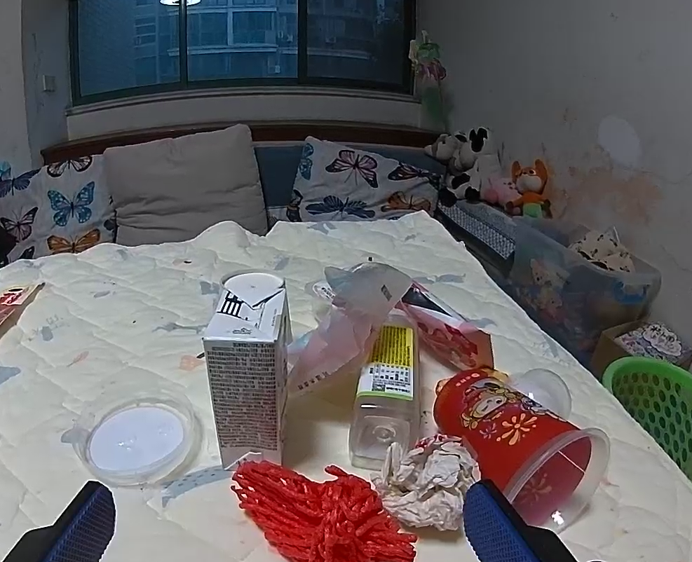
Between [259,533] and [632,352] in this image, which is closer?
[259,533]

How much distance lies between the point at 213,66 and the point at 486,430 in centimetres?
257.5

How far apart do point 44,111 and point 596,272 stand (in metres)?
2.35

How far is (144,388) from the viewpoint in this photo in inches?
13.10

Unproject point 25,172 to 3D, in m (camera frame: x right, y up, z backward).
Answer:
(-1.408, 0.580, -1.534)

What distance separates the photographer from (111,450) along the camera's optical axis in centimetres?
26.1

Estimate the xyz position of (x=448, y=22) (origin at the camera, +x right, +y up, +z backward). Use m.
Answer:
(0.600, 1.441, -2.024)

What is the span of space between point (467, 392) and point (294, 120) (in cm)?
227.0

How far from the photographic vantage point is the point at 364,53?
8.003 ft

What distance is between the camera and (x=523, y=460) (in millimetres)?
205

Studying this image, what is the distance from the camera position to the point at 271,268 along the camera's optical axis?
0.58 meters

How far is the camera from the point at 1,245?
132.3cm

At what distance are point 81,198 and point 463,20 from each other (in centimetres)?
197.5

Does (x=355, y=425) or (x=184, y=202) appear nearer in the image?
(x=355, y=425)

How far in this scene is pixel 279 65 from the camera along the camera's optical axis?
235.1cm

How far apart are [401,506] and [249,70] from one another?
8.487 ft

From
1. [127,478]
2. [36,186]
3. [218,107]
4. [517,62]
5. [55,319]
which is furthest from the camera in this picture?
[218,107]

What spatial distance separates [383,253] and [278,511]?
1.594 feet

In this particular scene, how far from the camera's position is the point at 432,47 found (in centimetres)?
177.0

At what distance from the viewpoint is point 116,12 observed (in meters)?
1.93

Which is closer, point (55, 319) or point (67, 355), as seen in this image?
point (67, 355)

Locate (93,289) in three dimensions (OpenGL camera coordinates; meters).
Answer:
(-0.330, 0.000, -0.502)

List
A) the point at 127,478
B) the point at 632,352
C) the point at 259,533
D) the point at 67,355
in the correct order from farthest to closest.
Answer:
the point at 632,352 > the point at 67,355 > the point at 127,478 > the point at 259,533
